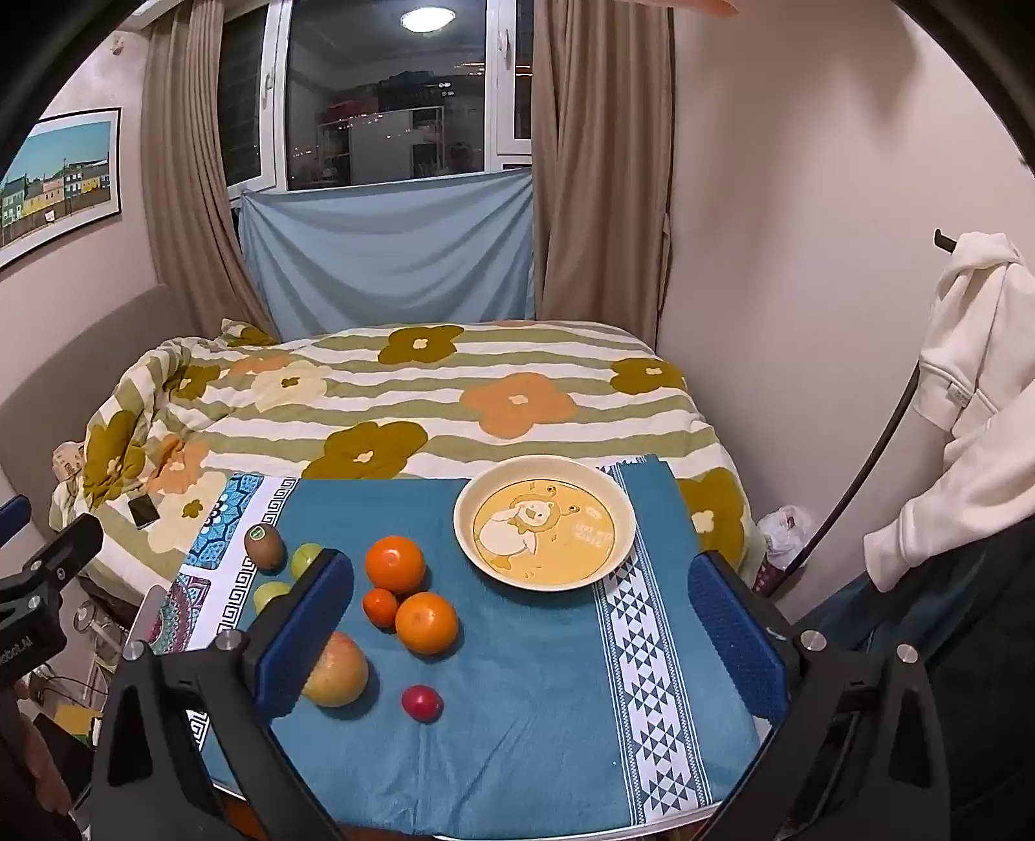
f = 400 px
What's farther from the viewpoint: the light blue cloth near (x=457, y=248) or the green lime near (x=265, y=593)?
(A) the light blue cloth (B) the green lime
(A) the light blue cloth

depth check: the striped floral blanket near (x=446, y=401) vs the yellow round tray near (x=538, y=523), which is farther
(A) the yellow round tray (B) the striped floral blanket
(B) the striped floral blanket

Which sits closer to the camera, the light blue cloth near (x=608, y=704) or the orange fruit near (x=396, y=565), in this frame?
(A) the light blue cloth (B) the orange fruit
(A) the light blue cloth

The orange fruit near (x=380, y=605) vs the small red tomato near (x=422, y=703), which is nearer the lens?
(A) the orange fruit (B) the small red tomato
(B) the small red tomato

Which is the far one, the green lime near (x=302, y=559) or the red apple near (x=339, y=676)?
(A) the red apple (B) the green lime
(B) the green lime

